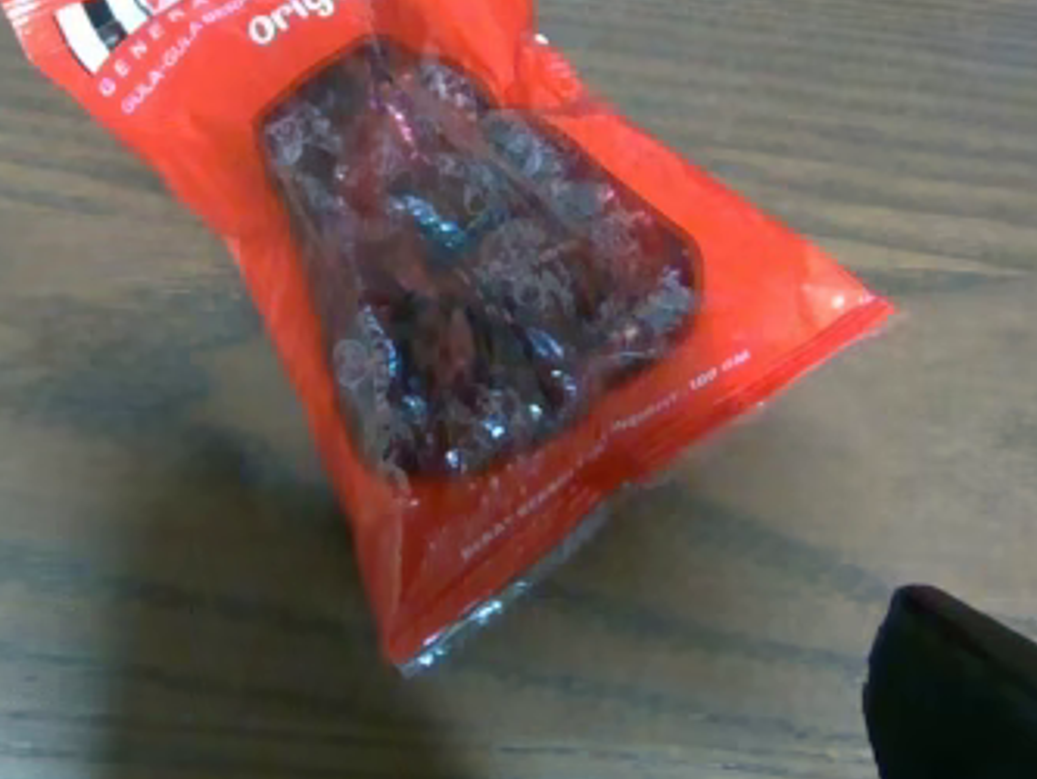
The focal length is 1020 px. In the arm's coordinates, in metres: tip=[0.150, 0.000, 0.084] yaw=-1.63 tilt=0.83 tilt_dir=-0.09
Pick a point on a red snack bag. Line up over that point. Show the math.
Red snack bag: at (537, 303)
Going straight down, the gripper lands at: (371, 657)
Offset right in the picture ≈ 0.028 m
Offset up in the picture ≈ 0.058 m
Picture right, in the arm's axes = (cos(yaw), sin(yaw)) = (cos(-1.63), sin(-1.63)) = (-0.059, -0.998)
Picture up, in the arm's axes = (-sin(yaw), cos(yaw)) = (0.998, -0.059)
Move = offset right · picture right + offset up · picture up = 0.028 · (-0.059, -0.998) + 0.058 · (0.998, -0.059) = (0.056, -0.031) m
New position = tip + move = (0.150, 0.000) + (0.056, -0.031) = (0.206, -0.031) m
Distance to move = √(0.056² + (-0.031)²) = 0.064 m
Lined up to begin with (within 0.02 m)? 0.064 ≥ 0.02, so no
